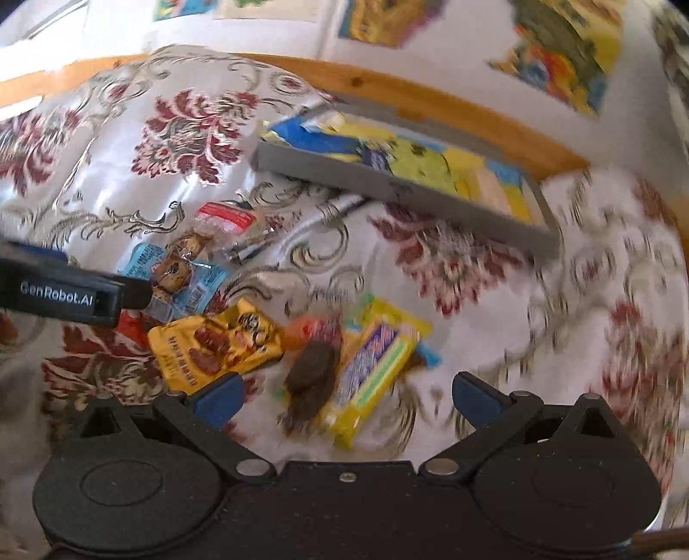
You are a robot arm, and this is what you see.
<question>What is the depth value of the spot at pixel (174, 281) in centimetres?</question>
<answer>Approximately 22.1 cm.</answer>
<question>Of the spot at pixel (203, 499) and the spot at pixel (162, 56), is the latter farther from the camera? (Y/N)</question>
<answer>Y.</answer>
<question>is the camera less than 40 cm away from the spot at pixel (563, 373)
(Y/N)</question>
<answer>Y.</answer>
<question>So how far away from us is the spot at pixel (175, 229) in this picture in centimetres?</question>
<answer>Approximately 29.2 cm.</answer>
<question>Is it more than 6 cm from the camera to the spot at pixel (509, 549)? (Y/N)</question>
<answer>N.</answer>
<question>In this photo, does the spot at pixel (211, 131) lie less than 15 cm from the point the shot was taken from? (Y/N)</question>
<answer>N.</answer>
